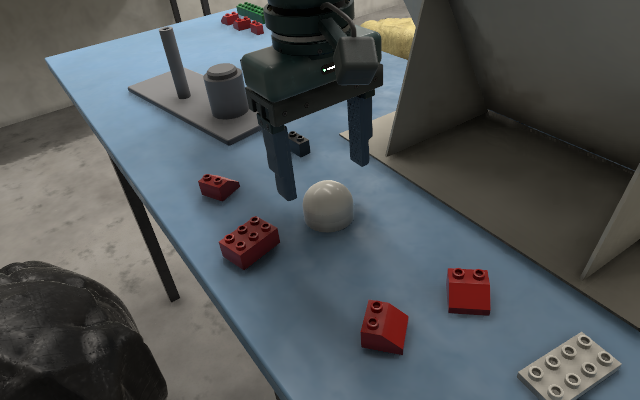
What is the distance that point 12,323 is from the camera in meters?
0.783

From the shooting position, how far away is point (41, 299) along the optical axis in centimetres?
84.5

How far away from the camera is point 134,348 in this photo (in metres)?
0.880

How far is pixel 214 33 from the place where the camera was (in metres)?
1.026

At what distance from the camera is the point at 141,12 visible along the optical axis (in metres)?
2.689

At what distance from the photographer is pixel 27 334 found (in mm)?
779

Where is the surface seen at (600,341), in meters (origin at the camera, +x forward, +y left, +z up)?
(0.342, -0.206, -0.104)

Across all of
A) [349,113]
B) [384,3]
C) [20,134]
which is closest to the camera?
[349,113]

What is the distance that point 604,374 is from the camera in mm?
315

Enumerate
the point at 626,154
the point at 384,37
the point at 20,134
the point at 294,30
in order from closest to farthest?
the point at 294,30 < the point at 626,154 < the point at 20,134 < the point at 384,37

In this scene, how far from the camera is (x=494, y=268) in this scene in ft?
1.338

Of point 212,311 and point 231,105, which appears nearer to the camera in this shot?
point 231,105

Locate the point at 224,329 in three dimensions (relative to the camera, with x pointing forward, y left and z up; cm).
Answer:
(132.5, 27.1, -36.8)

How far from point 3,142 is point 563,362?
9.089 ft

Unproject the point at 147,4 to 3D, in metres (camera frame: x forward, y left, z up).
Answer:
(2.688, 0.994, 1.127)

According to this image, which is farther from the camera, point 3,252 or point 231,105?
point 3,252

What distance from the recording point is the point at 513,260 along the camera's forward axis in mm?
413

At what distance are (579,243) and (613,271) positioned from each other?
0.124 ft

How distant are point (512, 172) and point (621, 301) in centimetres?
18.6

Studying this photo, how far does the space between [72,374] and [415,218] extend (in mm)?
651

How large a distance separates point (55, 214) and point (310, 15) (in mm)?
1848

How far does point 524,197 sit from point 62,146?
2366mm

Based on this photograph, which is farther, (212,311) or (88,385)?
(212,311)
